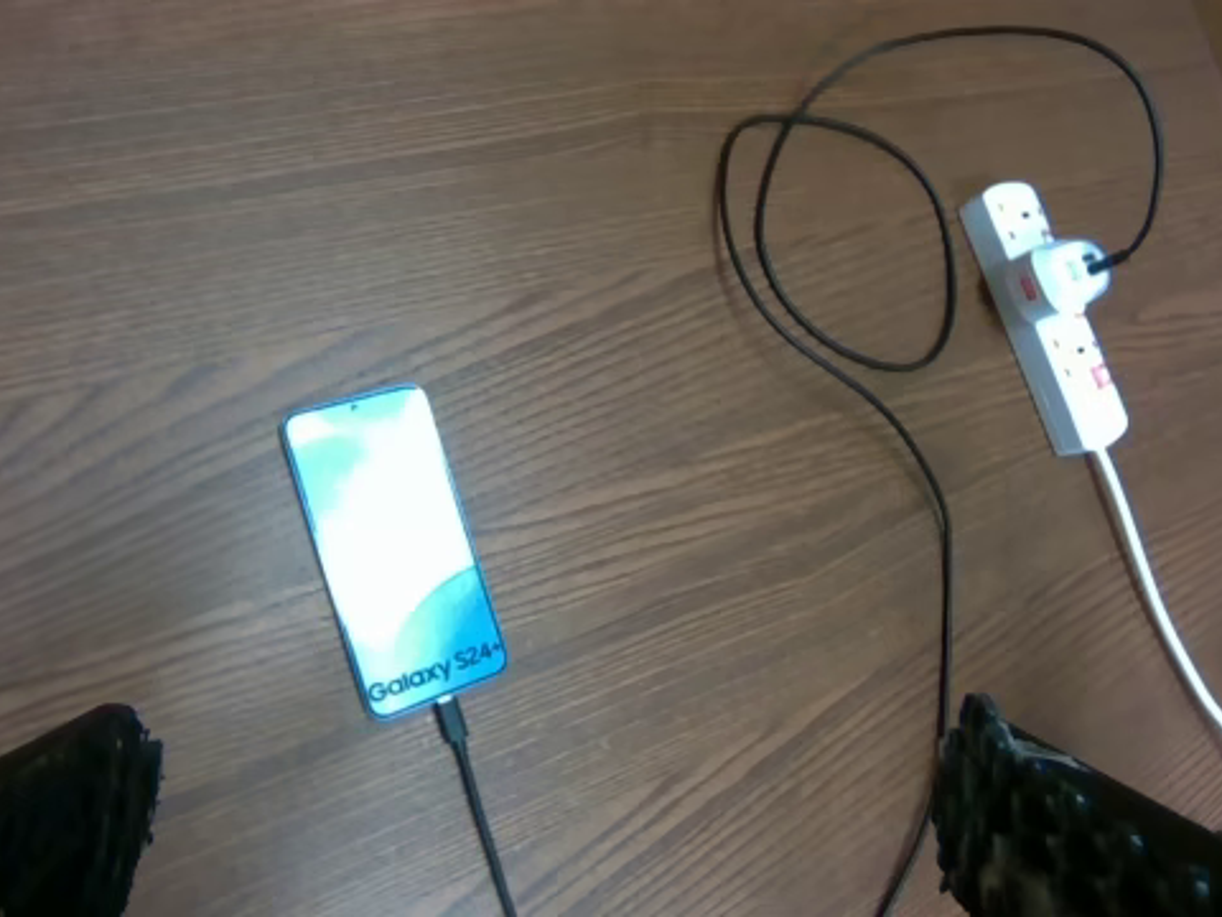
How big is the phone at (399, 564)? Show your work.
Physical size ≈ 15.5 cm
Edge pixels: (348, 399), (439, 693)
Apparent size = √((439 − 348)² + (693 − 399)²) = 308 px
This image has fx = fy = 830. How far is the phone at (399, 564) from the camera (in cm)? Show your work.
Distance from the camera = focal length × physical size / apparent size = 830 × 15.5 / 308 = 41.8 cm
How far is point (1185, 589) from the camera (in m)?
0.641
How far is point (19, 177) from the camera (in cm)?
39.4
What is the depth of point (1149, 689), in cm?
60.6
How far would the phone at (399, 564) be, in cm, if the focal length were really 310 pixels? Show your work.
Distance from the camera = focal length × physical size / apparent size = 310 × 15.5 / 308 = 15.6 cm
